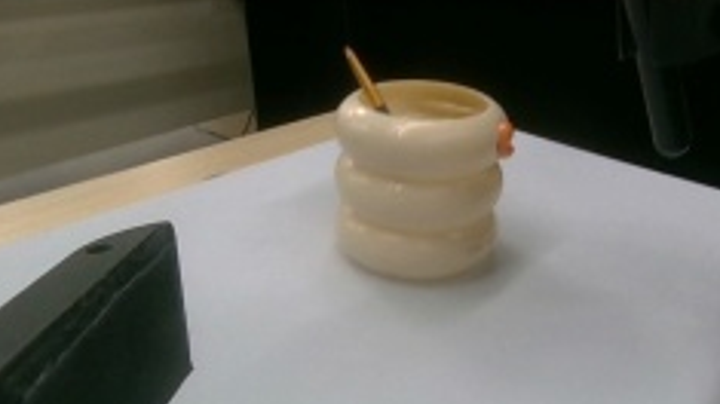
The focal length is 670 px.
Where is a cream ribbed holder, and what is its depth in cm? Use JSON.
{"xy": [418, 172], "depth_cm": 36.0}
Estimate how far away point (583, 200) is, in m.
0.517
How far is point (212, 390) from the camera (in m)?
0.303
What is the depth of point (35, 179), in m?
1.523
